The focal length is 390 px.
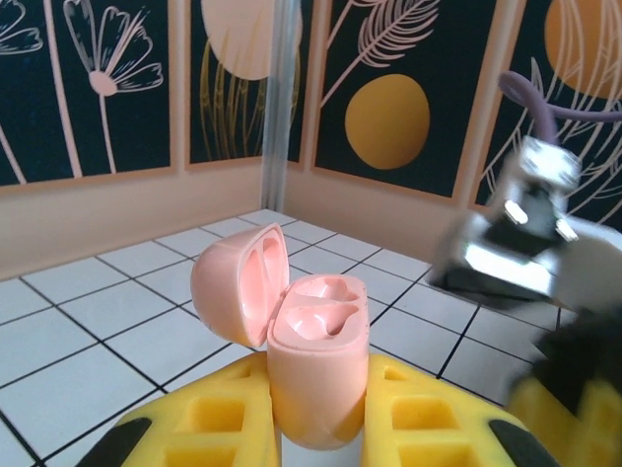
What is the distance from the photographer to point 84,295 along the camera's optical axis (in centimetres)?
48.3

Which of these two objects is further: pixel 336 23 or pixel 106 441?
pixel 336 23

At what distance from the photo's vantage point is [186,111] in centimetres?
70.4

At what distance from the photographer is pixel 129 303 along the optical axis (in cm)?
47.7

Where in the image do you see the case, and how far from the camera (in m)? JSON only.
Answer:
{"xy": [315, 361], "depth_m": 0.070}

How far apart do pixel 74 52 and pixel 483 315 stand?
67.4cm

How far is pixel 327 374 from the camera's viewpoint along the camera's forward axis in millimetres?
71

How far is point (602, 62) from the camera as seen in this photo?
56.0 centimetres

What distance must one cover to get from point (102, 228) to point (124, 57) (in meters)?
0.268

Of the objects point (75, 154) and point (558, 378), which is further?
point (75, 154)

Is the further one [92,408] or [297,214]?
[297,214]

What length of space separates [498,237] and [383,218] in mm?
667

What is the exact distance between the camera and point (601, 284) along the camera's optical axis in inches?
5.83

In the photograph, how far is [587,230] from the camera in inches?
5.68

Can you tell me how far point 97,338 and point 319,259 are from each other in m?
0.362

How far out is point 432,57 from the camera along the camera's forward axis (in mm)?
690

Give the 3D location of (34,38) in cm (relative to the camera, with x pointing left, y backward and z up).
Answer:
(35.1, -48.8, 24.6)

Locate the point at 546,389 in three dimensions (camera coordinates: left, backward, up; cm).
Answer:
(-9.7, -15.9, -6.4)
